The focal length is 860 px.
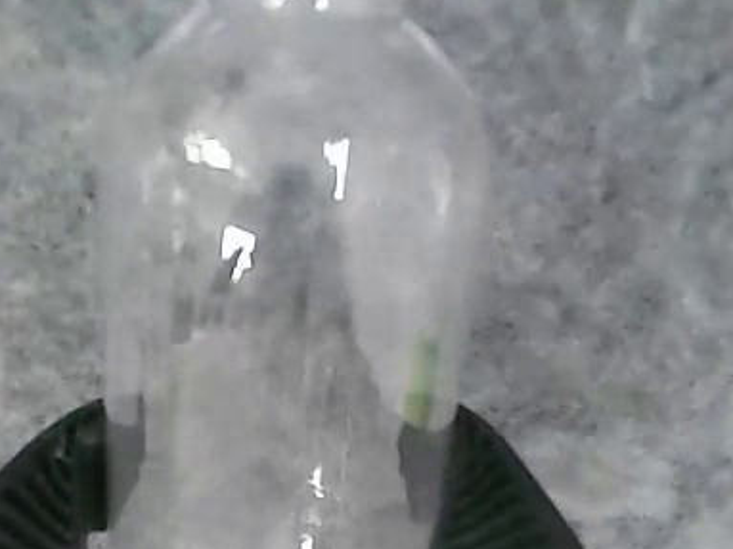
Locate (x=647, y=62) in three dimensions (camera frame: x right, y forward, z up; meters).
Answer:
(0.036, 0.117, 0.028)

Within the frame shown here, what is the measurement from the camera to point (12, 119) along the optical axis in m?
0.112

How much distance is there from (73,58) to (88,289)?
3.3 centimetres

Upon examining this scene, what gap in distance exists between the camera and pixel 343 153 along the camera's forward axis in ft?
0.351

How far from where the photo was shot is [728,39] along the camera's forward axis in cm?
11.6

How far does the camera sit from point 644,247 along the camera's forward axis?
127 millimetres

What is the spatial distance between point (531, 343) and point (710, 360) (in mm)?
27

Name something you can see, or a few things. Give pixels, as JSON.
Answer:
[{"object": "clear bottle", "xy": [295, 207]}]

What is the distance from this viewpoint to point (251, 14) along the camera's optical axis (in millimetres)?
102

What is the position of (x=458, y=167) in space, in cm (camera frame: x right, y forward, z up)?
(1.2, 11.4, 1.4)

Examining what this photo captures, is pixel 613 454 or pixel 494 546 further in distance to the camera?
pixel 613 454

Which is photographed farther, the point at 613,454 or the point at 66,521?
the point at 613,454

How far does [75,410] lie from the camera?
0.126 m

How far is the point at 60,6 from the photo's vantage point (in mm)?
108

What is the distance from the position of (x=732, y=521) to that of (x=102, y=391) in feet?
0.343

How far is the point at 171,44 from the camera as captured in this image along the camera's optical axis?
0.106 metres

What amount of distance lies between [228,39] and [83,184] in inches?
1.21
